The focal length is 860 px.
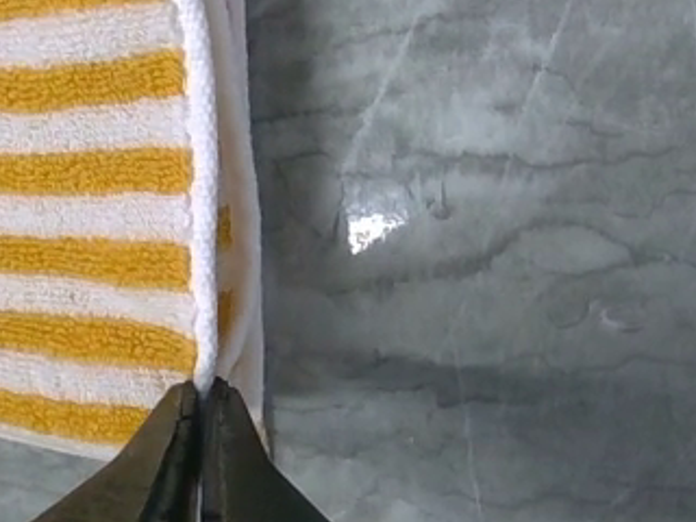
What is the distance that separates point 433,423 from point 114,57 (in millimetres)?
88

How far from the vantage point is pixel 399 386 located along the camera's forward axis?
16.2 centimetres

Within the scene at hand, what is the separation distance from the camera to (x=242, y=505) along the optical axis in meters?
0.089

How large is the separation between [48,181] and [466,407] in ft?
0.293

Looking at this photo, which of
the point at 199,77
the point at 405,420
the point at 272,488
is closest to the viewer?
the point at 272,488

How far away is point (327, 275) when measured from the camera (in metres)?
0.161

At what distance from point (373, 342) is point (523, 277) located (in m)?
0.031

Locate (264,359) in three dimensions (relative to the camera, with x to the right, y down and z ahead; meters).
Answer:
(-0.017, 0.020, 0.171)

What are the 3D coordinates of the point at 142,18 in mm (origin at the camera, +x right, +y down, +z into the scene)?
(-35, -41, 145)

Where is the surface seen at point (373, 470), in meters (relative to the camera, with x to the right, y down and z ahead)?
(0.005, 0.042, 0.169)

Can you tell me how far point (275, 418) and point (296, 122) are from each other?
2.39 inches

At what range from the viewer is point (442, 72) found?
0.470 ft

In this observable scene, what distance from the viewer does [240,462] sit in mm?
103

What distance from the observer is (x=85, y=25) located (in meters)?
0.149

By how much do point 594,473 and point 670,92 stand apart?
0.065 meters

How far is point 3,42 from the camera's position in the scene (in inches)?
6.16

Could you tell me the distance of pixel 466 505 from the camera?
164 millimetres

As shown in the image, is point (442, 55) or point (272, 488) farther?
point (442, 55)

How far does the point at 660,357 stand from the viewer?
0.144 m

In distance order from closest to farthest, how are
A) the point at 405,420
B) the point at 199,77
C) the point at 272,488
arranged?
the point at 272,488
the point at 199,77
the point at 405,420

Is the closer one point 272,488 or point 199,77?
point 272,488

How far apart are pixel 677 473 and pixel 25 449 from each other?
14.8 centimetres

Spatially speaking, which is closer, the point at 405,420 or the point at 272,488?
the point at 272,488
